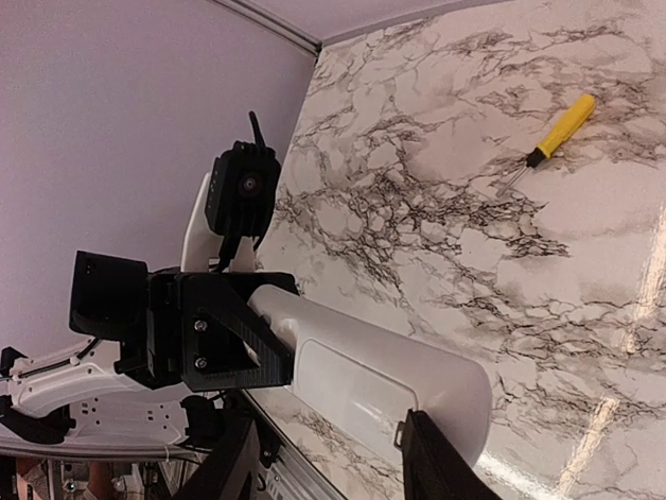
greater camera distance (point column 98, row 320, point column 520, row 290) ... point column 520, row 290
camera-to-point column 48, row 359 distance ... 11.8 inches
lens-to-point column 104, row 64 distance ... 20.1 inches
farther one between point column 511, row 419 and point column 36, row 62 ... point column 36, row 62
